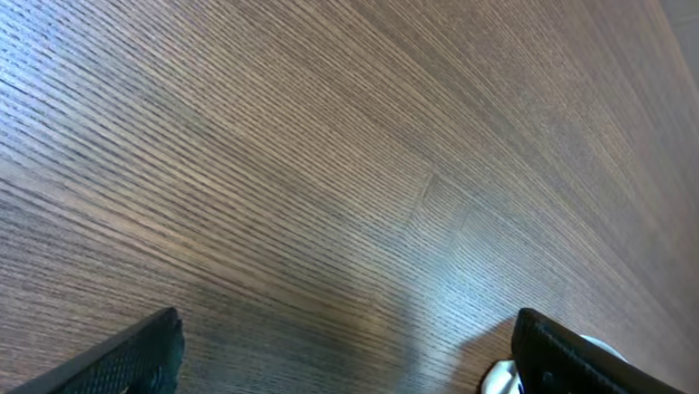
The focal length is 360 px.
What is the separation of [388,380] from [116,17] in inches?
8.06

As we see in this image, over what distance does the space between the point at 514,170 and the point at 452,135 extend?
0.062 metres

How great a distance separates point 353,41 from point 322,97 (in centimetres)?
3.3

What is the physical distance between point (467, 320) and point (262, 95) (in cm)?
17.9

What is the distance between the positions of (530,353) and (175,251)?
0.124 m

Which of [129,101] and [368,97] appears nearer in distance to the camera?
[129,101]

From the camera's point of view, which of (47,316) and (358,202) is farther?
(358,202)

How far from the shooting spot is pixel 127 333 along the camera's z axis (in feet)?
0.250

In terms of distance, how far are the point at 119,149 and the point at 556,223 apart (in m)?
0.279

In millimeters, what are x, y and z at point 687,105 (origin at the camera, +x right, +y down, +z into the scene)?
(362, -98, 383)

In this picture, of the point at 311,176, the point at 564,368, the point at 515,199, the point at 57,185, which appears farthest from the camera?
the point at 515,199

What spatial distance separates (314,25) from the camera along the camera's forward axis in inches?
6.46

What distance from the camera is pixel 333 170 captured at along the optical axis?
172 mm

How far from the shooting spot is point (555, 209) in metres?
0.267

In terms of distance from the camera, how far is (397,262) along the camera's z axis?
19.5cm

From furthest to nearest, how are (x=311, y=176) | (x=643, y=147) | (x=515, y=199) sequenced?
(x=643, y=147), (x=515, y=199), (x=311, y=176)

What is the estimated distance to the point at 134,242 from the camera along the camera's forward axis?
0.132 metres

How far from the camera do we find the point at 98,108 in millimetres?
125

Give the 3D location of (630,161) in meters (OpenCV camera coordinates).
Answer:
(0.255, -0.032, 0.324)

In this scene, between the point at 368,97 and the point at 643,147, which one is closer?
the point at 368,97

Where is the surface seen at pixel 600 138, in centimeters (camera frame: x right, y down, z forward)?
(20.7, -4.8, 29.6)

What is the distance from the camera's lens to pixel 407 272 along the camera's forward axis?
0.198m

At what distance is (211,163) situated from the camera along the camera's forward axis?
0.144 meters
